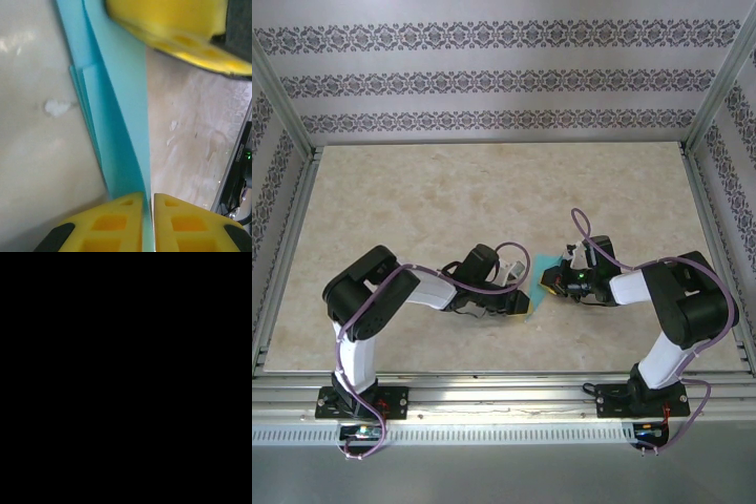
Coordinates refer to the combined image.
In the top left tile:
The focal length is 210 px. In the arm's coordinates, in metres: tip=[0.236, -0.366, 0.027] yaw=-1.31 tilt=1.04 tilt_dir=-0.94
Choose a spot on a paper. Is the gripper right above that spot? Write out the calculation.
Paper: at (120, 110)
Where the gripper would land: (148, 203)
Gap right in the image ≈ -0.012 m
Gap up in the image ≈ 0.043 m
Image right, in the arm's axes = (cos(yaw), sin(yaw)) = (cos(-1.31), sin(-1.31)) = (0.258, -0.966)
Image up, in the arm's axes = (-sin(yaw), cos(yaw)) = (0.966, 0.258)
Move = gap right × image right + gap up × image up = -0.012 × (0.258, -0.966) + 0.043 × (0.966, 0.258) = (0.038, 0.023) m
Target = tip + move = (0.236, -0.366) + (0.038, 0.023) = (0.274, -0.343) m
Length of the move = √(0.038² + 0.023²) = 0.044 m
Lined up (within 0.02 m)? 0.044 ≥ 0.02, so no
